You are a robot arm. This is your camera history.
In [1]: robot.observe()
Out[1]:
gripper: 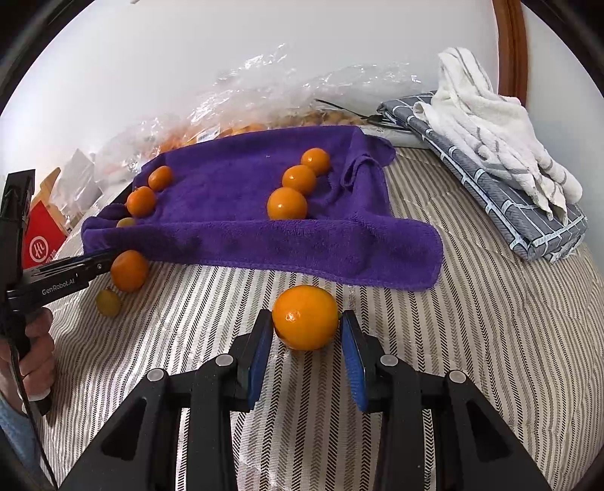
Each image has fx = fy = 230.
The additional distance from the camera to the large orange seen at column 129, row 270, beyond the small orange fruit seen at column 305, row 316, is 0.052 m.
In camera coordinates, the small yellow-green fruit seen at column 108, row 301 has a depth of 0.141 m.
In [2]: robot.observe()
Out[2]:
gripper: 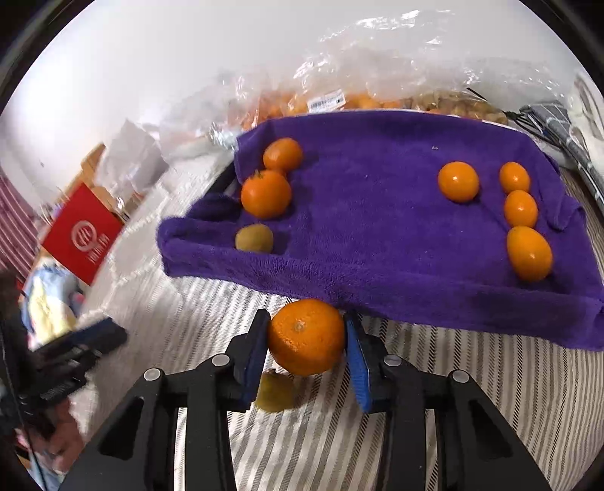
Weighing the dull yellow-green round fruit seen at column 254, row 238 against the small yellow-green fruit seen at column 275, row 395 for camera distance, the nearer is the small yellow-green fruit.
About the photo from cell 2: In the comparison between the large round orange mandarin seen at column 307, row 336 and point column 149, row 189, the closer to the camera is the large round orange mandarin seen at column 307, row 336.
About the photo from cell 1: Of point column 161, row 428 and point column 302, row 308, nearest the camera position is point column 161, row 428.
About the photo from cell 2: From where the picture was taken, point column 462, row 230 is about 0.139 m away.
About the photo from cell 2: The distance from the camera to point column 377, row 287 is 0.106 m.
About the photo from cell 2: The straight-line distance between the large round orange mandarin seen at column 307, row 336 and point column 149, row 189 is 0.560 m.
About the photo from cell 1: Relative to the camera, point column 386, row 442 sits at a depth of 0.044 m.
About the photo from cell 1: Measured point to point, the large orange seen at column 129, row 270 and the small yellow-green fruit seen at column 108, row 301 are 0.034 m apart.
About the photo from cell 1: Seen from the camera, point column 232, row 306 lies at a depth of 0.148 m.
